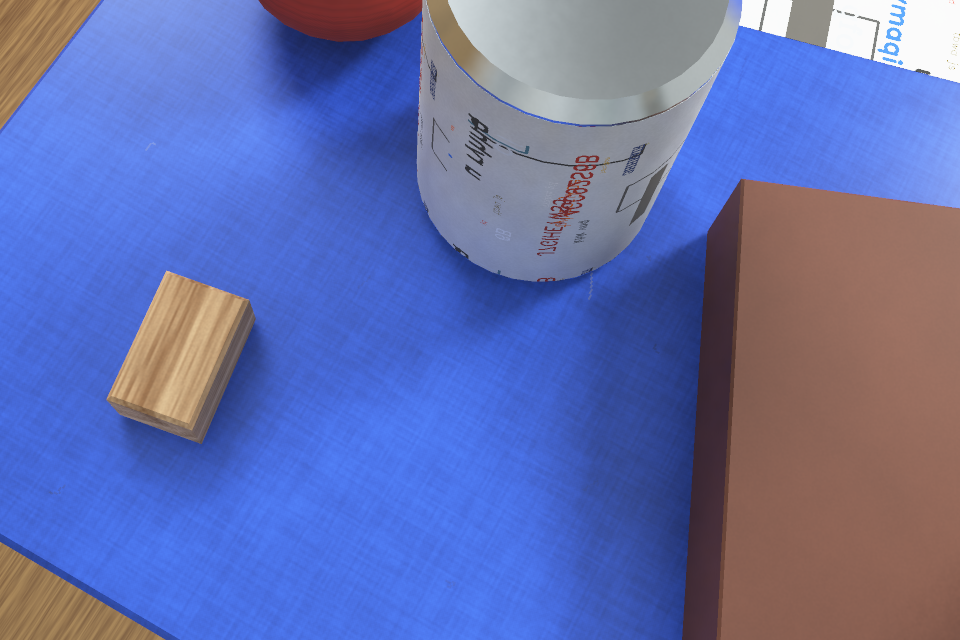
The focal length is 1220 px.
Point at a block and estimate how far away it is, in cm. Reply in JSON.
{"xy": [182, 357], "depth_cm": 33.5}
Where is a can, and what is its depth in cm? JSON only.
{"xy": [558, 122], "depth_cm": 26.9}
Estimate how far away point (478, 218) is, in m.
0.334
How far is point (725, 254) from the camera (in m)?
0.348
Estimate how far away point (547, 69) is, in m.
0.268
